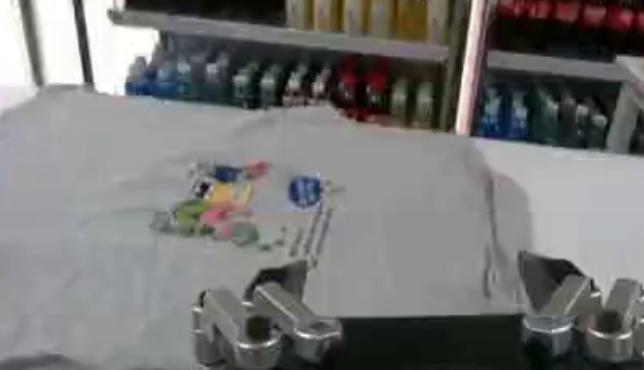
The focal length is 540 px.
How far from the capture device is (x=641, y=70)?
1024 millimetres

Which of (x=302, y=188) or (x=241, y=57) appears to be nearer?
(x=302, y=188)

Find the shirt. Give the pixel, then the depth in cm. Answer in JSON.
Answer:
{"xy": [91, 222], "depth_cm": 47.4}

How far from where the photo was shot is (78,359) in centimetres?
34.2

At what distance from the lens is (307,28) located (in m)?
1.382

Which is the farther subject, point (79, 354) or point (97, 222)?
point (97, 222)

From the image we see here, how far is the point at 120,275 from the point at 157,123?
0.281 metres

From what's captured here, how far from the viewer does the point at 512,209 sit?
50.9cm

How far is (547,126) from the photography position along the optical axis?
1356 mm

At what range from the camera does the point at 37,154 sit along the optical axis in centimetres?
57.8

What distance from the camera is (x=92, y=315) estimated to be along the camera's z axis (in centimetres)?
37.5

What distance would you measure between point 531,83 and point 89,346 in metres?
1.427

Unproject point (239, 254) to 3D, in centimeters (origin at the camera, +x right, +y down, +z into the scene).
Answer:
(-6.3, 5.4, 43.8)

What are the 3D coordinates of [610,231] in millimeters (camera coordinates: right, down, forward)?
(277, 46, 480)

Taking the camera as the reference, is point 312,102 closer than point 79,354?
No

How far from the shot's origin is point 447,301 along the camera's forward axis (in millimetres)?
389

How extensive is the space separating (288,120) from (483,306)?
1.229ft

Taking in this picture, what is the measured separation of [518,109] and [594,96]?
0.927ft
